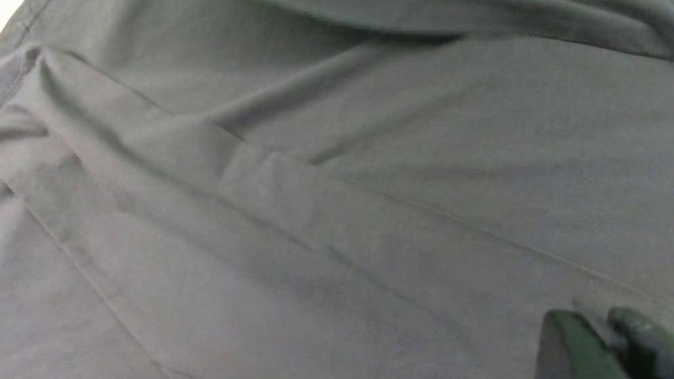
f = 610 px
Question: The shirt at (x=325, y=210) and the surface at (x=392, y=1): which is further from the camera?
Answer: surface at (x=392, y=1)

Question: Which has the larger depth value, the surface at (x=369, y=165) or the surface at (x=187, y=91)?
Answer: surface at (x=187, y=91)

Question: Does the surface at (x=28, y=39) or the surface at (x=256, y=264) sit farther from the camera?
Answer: surface at (x=28, y=39)

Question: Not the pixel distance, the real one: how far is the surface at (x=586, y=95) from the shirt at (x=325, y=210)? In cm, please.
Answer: 19.4

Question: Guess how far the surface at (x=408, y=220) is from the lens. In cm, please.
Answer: 39.2

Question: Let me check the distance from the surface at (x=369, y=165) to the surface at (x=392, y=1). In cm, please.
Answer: 15.6

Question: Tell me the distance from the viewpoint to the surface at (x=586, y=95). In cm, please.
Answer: 41.1

